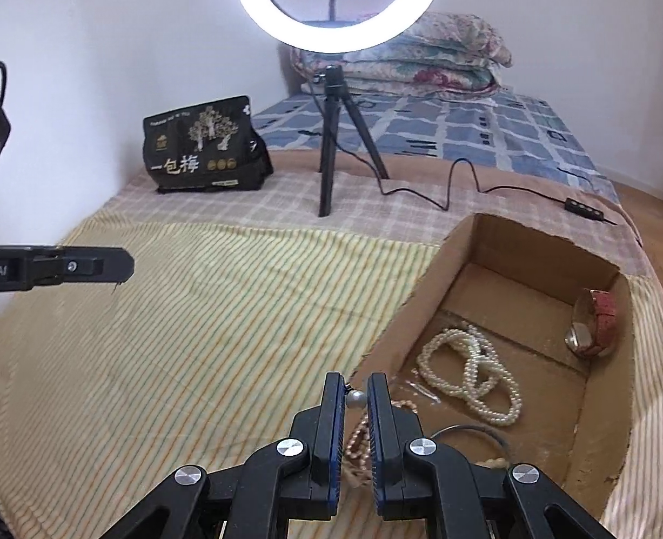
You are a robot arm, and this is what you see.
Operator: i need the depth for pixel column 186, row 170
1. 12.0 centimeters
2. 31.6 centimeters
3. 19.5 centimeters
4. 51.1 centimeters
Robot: 4.
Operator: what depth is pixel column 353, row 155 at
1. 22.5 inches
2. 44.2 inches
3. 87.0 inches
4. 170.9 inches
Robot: 1.
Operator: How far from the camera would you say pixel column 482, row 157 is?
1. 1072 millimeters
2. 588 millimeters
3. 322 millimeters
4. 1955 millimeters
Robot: 2.
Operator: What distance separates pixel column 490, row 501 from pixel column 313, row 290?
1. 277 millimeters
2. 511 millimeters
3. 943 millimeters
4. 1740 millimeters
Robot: 1.
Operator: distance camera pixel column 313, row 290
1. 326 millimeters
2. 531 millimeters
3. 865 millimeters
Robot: 1.
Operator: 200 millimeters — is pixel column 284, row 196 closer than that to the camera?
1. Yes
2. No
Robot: 2.
